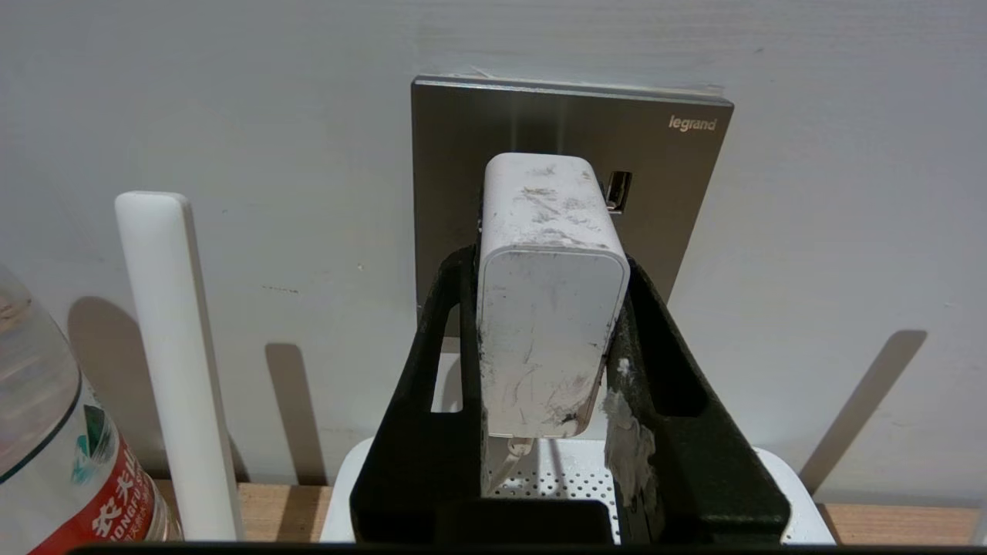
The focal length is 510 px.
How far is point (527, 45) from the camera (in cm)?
14.4
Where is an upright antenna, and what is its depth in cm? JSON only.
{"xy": [166, 346], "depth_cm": 11.8}
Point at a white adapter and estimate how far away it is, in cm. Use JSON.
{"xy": [551, 307], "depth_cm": 10.2}
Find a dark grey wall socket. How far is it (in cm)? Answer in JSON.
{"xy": [570, 131], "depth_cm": 14.7}
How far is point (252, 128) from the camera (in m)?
0.155
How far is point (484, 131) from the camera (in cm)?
14.6
